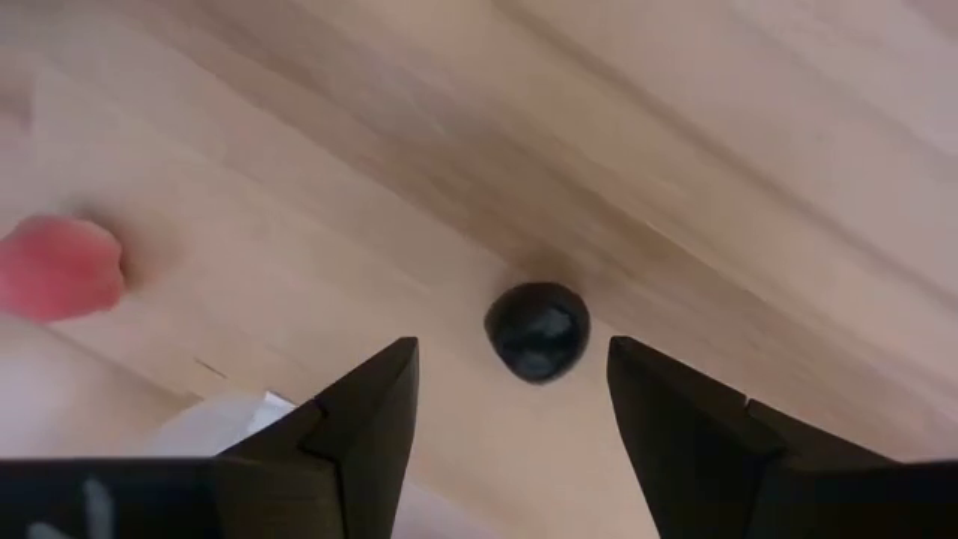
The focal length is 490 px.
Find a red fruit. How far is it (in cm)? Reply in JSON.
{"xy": [62, 277], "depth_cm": 13.3}
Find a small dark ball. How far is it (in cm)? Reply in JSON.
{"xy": [536, 319], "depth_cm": 11.9}
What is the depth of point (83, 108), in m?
0.13
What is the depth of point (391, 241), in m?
0.13
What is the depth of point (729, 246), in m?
0.12
